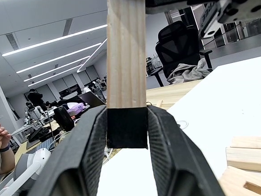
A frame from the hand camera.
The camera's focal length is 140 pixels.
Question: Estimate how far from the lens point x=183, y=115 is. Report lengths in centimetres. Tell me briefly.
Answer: The distance between the lens and point x=183, y=115 is 52.4 cm.

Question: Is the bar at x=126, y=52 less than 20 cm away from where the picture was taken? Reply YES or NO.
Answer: YES

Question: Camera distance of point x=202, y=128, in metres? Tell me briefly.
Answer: The distance from the camera to point x=202, y=128 is 0.405 m.

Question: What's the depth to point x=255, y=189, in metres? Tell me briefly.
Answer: Point x=255, y=189 is at a depth of 0.193 m.

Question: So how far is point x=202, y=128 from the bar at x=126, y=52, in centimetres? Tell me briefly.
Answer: The real-world distance between point x=202, y=128 and the bar at x=126, y=52 is approximately 39.4 cm.

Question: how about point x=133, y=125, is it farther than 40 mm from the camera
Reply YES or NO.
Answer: YES

